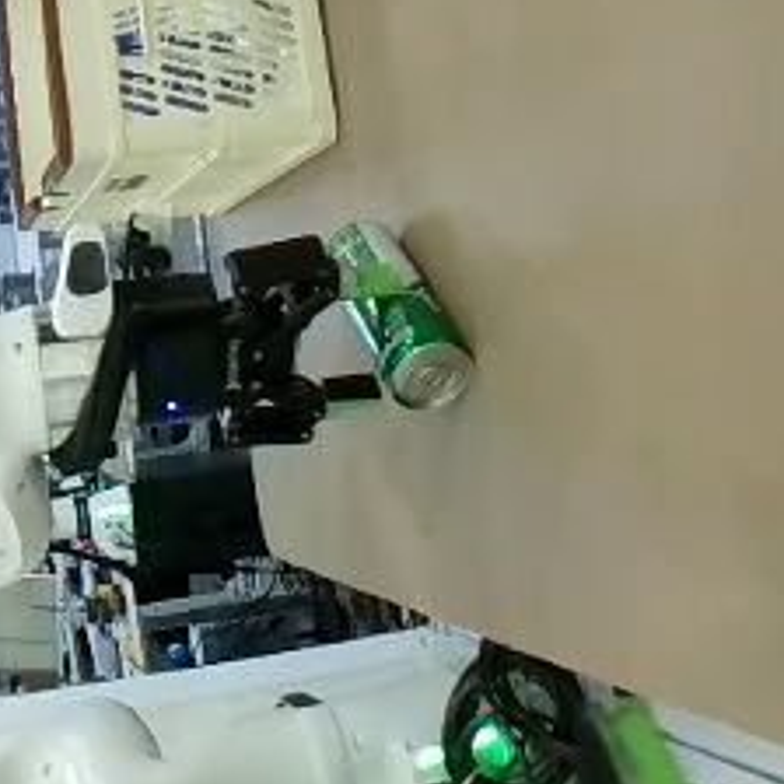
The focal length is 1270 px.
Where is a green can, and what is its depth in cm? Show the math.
Position in the image: (404, 323)
Edges: (355, 226), (444, 404)
Size in pixels = √((444 − 355)² + (404 − 226)²) = 199 px
True size ≈ 12.4 cm
Depth = focal length × true size ÷ size in pixels = 1270 × 12.4 ÷ 199 = 79.1 cm
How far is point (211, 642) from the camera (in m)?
3.458
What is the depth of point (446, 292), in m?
0.761
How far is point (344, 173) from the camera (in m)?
0.907
